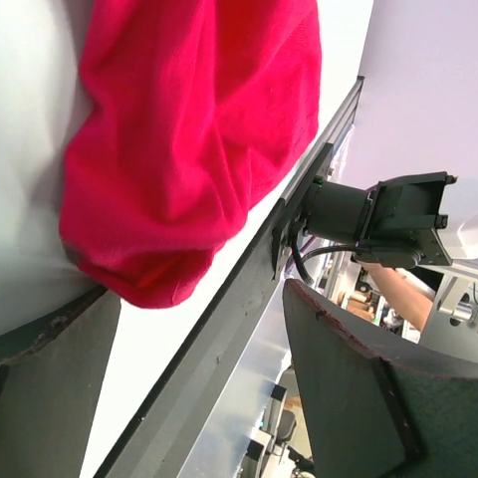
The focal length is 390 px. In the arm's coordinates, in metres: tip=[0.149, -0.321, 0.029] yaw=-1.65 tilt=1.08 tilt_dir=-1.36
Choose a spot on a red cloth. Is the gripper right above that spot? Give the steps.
Red cloth: at (203, 87)
Going straight down, the gripper lands at: (134, 265)
Gap right in the image ~ 0.011 m
Gap up in the image ~ 0.072 m
Image right, in the arm's axes = (cos(yaw), sin(yaw)) = (cos(-1.65), sin(-1.65)) = (-0.079, -0.997)
Image up, in the arm's axes = (-sin(yaw), cos(yaw)) = (0.997, -0.079)
Move = gap right * image right + gap up * image up = 0.011 * (-0.079, -0.997) + 0.072 * (0.997, -0.079) = (0.071, -0.017) m
New position = tip + move = (0.149, -0.321) + (0.071, -0.017) = (0.220, -0.338) m
Length of the move = sqrt(0.071**2 + (-0.017)**2) = 0.073 m
Lined up (within 0.02 m)? 0.073 >= 0.02, so no
